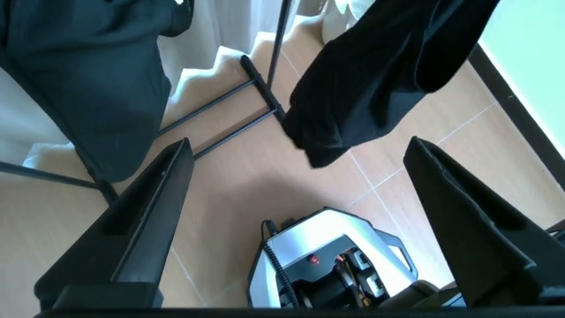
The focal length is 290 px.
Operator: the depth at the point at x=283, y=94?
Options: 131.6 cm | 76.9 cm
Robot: 131.6 cm
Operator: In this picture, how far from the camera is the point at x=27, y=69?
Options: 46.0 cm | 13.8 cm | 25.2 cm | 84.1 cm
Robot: 25.2 cm
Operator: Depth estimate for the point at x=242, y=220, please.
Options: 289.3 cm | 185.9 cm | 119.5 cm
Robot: 119.5 cm
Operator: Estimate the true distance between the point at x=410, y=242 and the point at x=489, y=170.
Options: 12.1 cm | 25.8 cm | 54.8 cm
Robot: 54.8 cm
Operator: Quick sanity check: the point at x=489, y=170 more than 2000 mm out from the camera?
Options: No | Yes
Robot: No
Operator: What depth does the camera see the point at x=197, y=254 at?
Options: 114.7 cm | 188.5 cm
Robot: 114.7 cm
